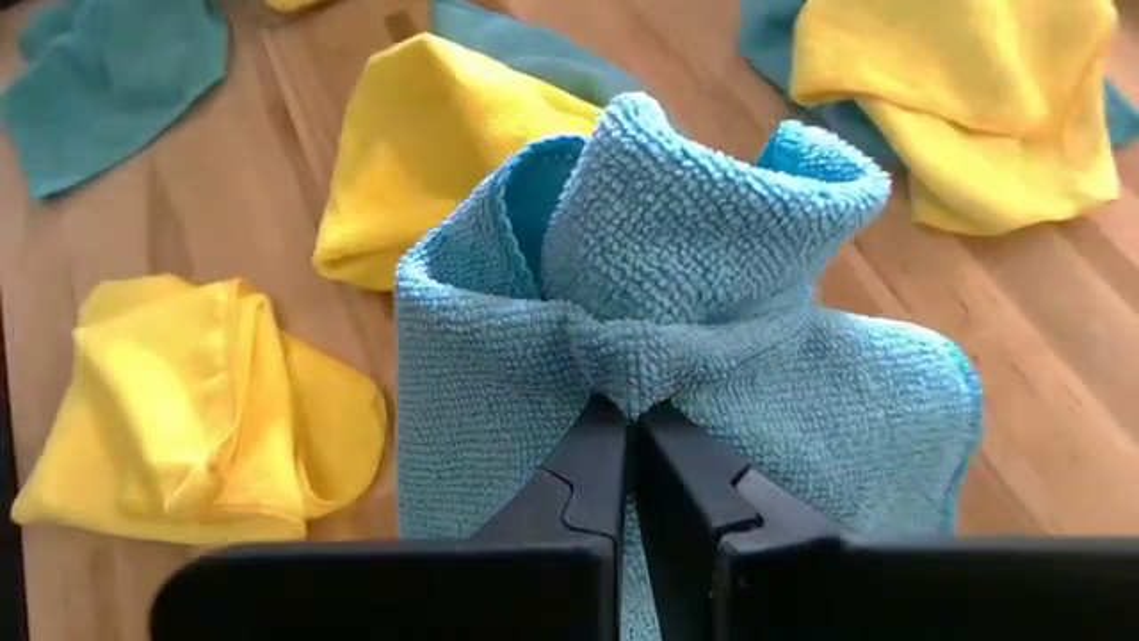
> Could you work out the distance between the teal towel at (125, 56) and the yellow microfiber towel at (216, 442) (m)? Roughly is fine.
approx 0.32 m
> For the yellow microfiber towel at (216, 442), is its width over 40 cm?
no
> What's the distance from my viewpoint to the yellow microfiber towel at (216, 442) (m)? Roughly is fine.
That's 0.29 m.
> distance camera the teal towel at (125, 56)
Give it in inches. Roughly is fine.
The camera is 17 in from the teal towel at (125, 56).
